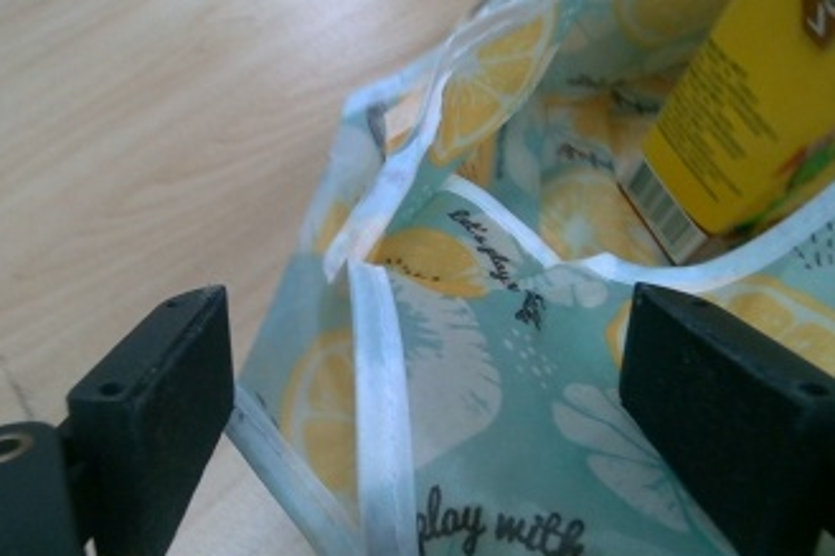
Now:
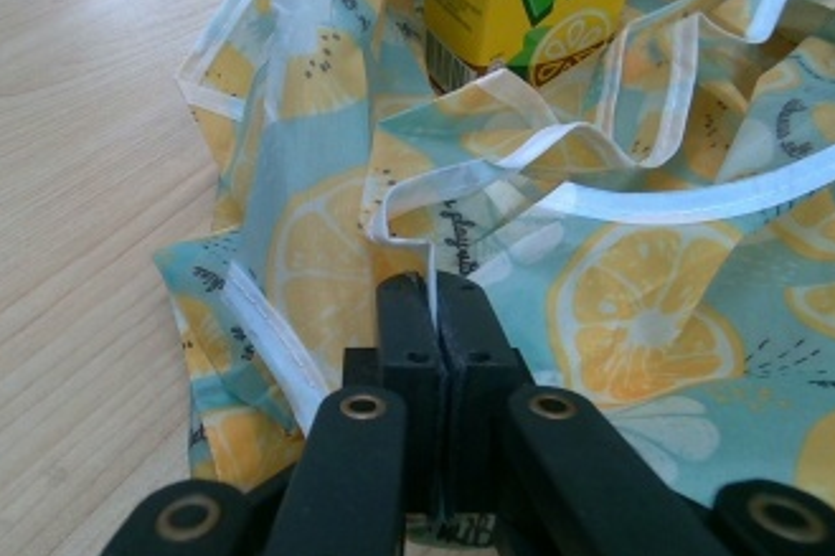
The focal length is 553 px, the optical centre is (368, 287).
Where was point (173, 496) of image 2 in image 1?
on the gripper
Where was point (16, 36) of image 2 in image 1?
[164, 97]
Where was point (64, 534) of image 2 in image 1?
out of view
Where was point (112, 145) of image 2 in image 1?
[286, 264]
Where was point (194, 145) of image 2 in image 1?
hidden
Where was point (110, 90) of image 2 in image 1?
[275, 184]
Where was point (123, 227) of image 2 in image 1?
hidden
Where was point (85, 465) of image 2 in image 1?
out of view
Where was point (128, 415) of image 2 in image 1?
out of view
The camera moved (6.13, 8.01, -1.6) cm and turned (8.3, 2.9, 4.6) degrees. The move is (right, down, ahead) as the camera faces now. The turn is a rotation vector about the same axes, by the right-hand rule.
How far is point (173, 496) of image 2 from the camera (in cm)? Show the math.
Match in image 1: it moves with the camera, so can't triangulate
Estimated depth ≈ 6.0 cm
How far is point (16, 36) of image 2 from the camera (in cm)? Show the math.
Match in image 1: (164, 97)
Lens distortion: small
Corrected for the turn = (164, 97) rotated by (-8.3, -2.9, -4.6) degrees = (128, 197)
Parallax in y = 197 − 36 = 161 px
Pixels from centre = 197 − 287 = -90 px
Depth = (focal length × move down − pixels from centre × move ahead) ÷ parallax = (553 × 8.01 − (-90) × (-1.6)) ÷ 161 = (4429.53 − 144) ÷ 161 = 4285.53 ÷ 161 = 26.6 cm
